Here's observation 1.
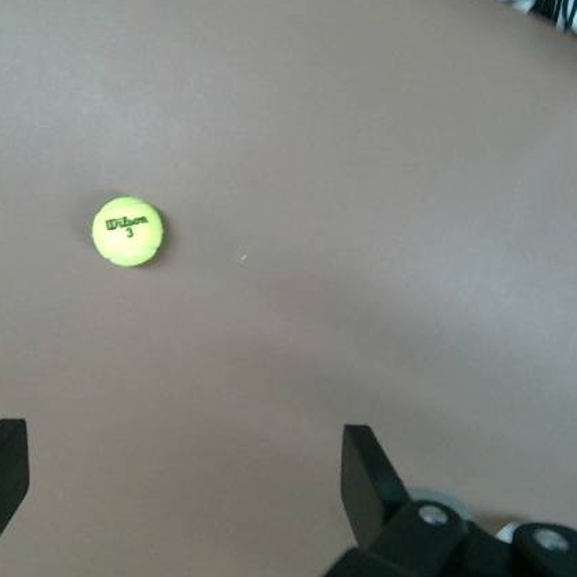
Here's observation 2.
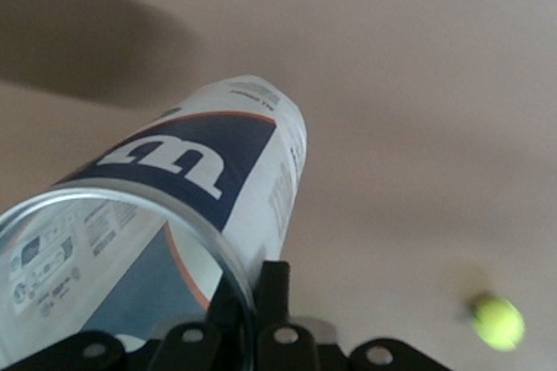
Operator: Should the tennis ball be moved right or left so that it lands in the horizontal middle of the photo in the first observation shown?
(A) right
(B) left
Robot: (A) right
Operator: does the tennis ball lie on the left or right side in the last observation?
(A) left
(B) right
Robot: (B) right
